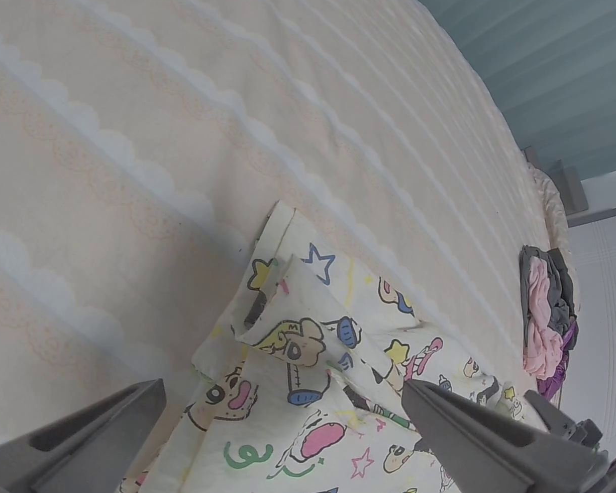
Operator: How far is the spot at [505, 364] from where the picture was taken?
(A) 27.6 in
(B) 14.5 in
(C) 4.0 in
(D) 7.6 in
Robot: (B)
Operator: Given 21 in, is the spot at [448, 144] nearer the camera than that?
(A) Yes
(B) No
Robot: (A)
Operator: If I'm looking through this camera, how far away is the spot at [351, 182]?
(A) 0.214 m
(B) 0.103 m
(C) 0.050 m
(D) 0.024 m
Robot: (A)
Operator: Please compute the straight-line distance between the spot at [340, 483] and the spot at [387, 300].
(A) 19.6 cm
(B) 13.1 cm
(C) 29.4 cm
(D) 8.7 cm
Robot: (B)
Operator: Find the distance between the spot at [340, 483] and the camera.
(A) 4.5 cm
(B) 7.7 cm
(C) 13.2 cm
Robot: (C)
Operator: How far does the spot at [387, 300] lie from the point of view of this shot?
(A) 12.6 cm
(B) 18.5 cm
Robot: (B)
